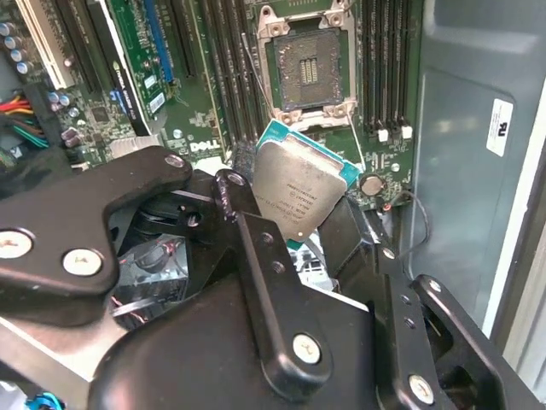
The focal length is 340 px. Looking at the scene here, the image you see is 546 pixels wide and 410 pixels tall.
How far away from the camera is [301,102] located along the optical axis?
288 mm

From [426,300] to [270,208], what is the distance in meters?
0.071

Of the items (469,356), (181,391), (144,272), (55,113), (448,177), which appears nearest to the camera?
(181,391)

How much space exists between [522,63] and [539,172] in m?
0.056

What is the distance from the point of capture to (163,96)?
0.257m

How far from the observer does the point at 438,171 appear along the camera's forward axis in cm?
27.5

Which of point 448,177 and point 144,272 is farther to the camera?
point 144,272

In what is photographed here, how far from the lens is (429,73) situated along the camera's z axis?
26.8 centimetres

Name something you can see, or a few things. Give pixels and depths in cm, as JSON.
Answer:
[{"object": "cpu", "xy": [303, 192], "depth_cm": 14.5}, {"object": "socket", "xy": [309, 64], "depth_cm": 27.4}]

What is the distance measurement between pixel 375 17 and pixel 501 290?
214 millimetres

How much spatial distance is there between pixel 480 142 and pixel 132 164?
0.689 ft

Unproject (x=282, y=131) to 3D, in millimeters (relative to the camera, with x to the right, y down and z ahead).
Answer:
(4, -28, 135)

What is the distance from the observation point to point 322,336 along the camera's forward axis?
6.6 centimetres

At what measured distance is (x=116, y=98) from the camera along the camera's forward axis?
270 millimetres

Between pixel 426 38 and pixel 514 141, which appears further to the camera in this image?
pixel 426 38

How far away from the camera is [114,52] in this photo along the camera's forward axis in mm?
204

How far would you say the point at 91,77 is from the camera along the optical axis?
0.890 feet

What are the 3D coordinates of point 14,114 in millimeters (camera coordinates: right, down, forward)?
(-193, -66, 251)
